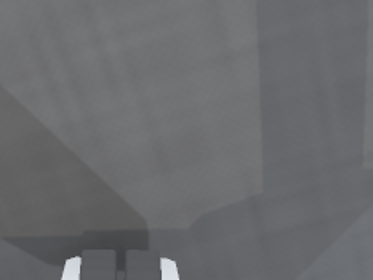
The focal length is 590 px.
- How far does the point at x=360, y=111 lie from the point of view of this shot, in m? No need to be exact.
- Close to 0.10 m.
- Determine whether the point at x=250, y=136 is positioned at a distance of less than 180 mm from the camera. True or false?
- true
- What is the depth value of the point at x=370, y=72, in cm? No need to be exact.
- Estimated at 10 cm.
